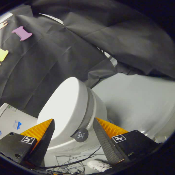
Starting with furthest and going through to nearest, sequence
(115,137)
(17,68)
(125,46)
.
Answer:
(17,68)
(125,46)
(115,137)

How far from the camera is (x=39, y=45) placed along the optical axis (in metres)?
0.628

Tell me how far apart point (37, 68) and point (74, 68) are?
1.490ft

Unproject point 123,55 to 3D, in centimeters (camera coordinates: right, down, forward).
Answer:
(29.4, -28.0, 52.3)

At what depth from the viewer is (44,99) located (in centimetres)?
94.9

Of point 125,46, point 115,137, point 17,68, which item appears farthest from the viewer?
point 17,68

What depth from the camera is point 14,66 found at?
564 mm

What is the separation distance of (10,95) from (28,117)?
23.27 inches

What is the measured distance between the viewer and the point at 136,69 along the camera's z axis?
0.596m

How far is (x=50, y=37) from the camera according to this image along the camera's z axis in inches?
25.06

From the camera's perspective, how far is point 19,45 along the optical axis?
48.7 centimetres

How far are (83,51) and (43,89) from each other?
74.8 cm

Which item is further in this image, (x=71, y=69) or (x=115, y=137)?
(x=71, y=69)

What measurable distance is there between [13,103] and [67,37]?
1.222m

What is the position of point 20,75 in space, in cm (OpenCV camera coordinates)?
(-76.8, -16.8, 65.7)

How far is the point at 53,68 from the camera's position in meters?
0.841

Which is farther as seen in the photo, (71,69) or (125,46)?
(71,69)

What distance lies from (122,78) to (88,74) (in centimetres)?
48.1

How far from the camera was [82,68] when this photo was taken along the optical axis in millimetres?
954

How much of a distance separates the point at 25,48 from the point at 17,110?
0.759 metres

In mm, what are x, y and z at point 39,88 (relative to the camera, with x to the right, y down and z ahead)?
(-598, 11, 857)

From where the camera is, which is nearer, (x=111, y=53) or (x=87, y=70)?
(x=111, y=53)

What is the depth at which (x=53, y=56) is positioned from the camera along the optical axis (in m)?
0.780
